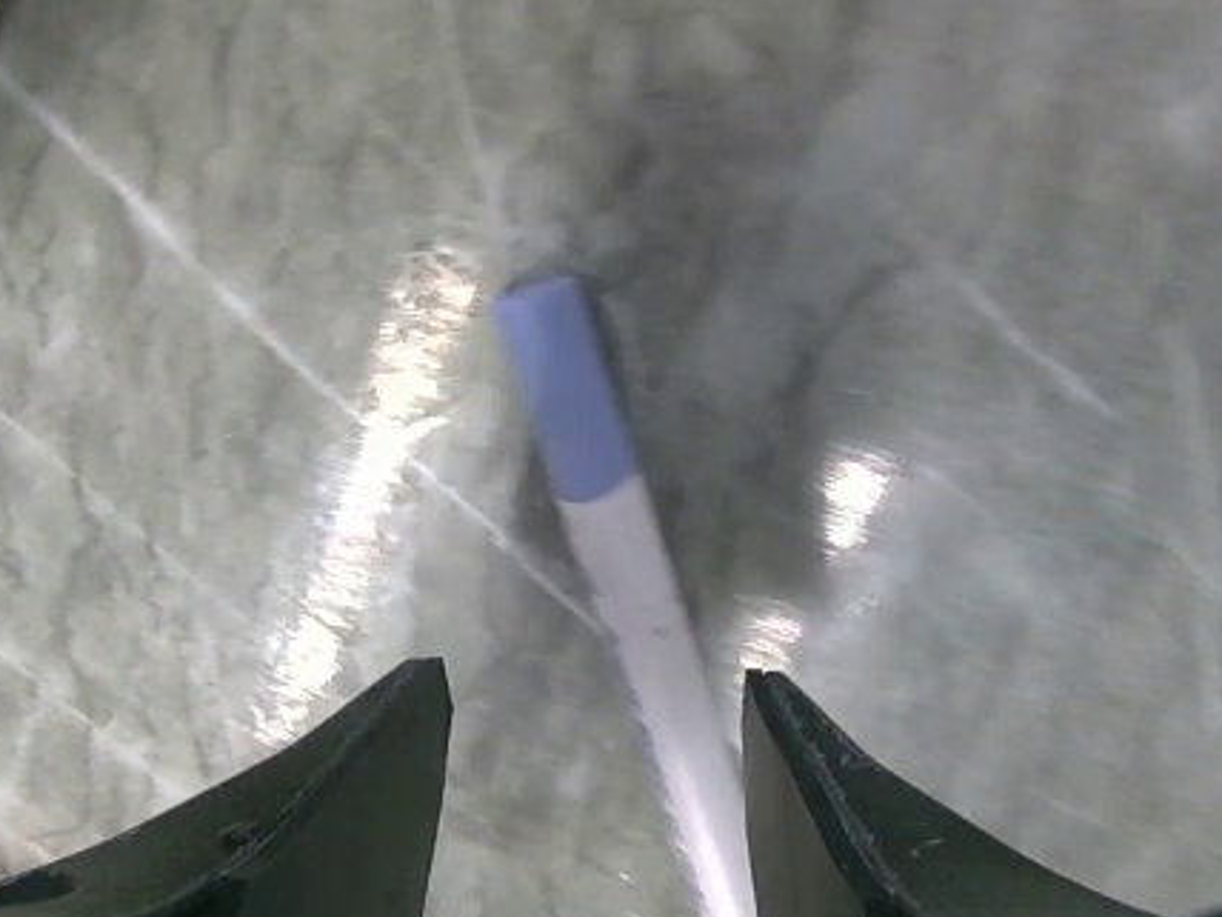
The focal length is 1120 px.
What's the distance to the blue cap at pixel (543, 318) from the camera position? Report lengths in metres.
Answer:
Looks like 0.154 m.
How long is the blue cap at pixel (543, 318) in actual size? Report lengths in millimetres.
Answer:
Looks like 31 mm.
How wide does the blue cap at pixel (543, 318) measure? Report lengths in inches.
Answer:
Roughly 0.5 in.
